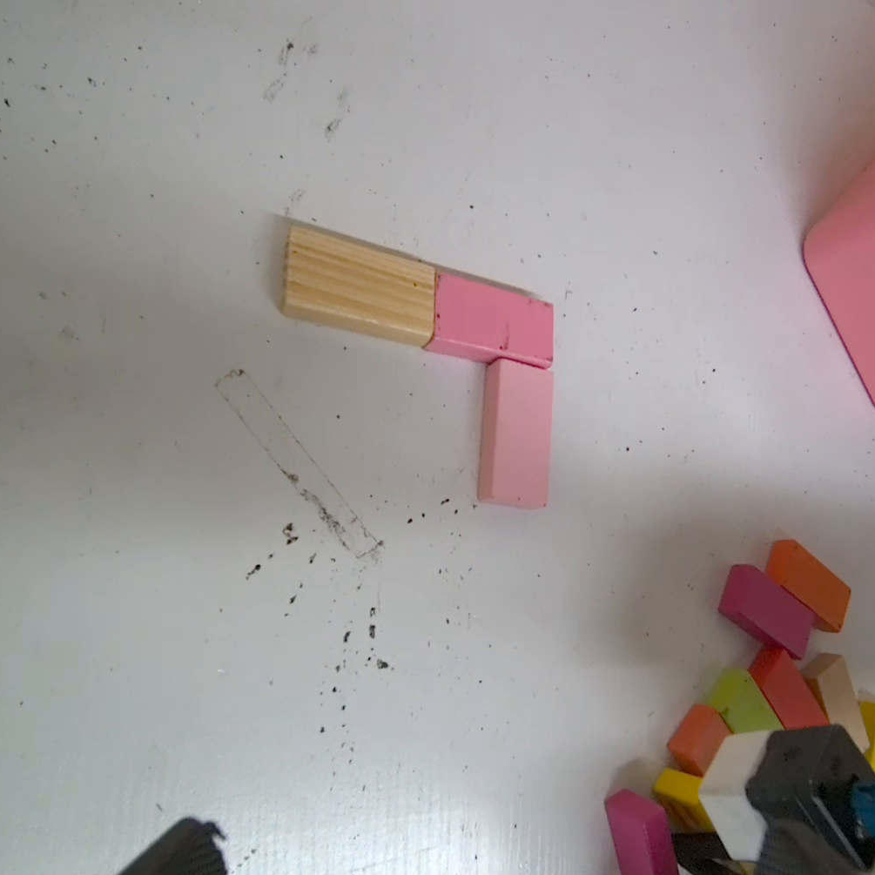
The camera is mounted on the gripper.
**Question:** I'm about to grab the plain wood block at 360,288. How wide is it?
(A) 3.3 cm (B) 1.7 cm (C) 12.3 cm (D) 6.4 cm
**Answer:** A

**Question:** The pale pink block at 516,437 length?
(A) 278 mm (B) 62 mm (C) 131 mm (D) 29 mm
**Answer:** B

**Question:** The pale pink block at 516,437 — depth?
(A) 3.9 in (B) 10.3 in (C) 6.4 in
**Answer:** B

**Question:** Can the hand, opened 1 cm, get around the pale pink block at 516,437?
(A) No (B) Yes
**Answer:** A

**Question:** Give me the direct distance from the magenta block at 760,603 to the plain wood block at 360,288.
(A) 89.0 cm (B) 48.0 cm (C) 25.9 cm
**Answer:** C

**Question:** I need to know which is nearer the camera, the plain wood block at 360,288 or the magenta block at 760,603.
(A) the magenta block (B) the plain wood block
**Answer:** B

